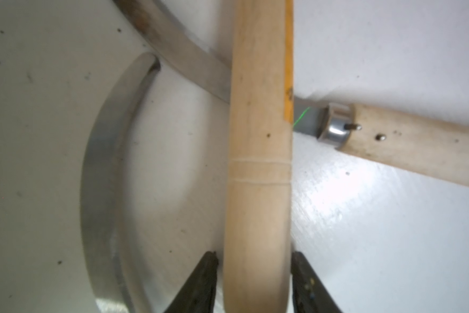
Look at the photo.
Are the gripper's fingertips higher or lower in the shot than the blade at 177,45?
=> lower
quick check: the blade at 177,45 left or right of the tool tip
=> left
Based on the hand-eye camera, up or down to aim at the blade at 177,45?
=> up
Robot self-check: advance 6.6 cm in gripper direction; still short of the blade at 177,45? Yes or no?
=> no
